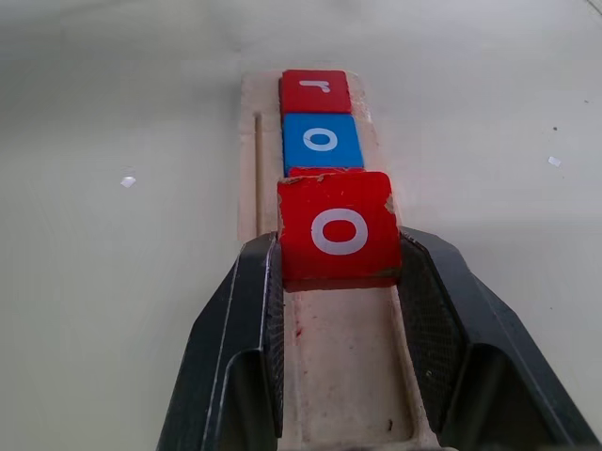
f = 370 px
Input: Give the 3D distance separating point 340,256 and point 540,359.
Output: My estimate is 47 mm.
Input: Calculate the distance from point 205,379 to point 356,414.
Output: Estimated: 66 mm.
Input: How far are point 210,304 and point 403,148 from each other?
Output: It comes to 128 mm.
Input: From where this photo was taken, how far away is point 340,256?
Output: Roughly 93 mm from the viewpoint.
Input: Give me the depth of point 332,254.
Output: I'd estimate 93 mm.
Input: I want to know how far point 356,414 is from the camera.
Output: Looks like 105 mm.
Input: What's the depth of point 540,359 in this frame?
Output: I'd estimate 57 mm.
